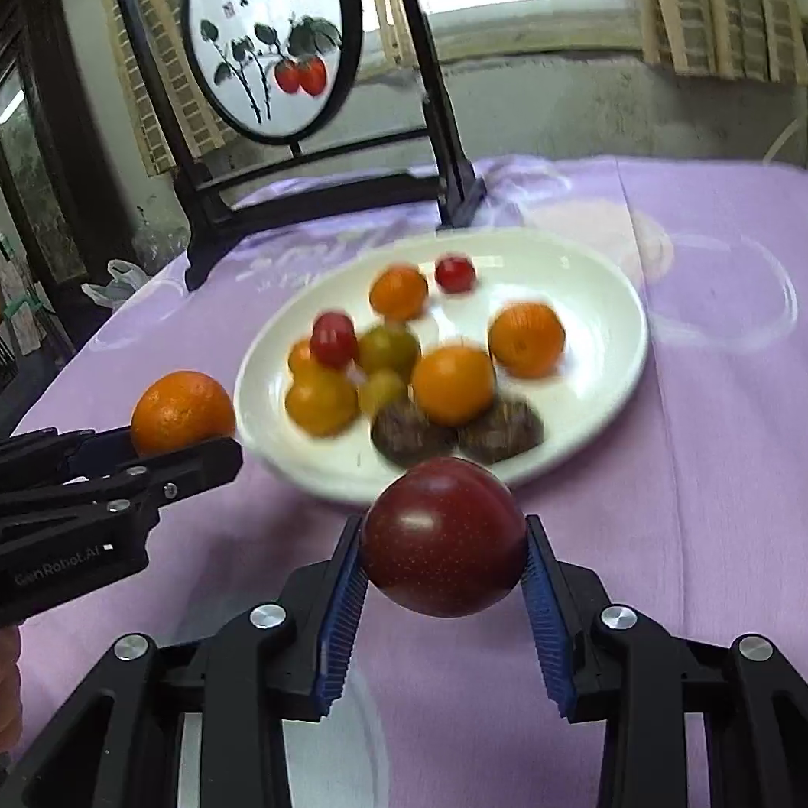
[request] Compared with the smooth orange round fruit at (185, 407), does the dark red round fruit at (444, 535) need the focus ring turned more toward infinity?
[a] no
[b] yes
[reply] a
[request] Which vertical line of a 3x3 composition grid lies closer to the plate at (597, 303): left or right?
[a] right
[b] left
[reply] a
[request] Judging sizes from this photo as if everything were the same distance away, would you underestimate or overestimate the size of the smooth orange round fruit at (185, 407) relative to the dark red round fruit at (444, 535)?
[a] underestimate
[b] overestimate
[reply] a
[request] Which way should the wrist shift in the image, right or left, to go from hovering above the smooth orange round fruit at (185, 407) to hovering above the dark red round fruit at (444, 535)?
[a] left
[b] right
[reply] b
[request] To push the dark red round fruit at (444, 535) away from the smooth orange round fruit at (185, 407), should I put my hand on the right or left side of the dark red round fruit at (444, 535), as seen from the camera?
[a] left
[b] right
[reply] a
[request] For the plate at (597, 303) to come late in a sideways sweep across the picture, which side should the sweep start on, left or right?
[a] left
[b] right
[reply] a
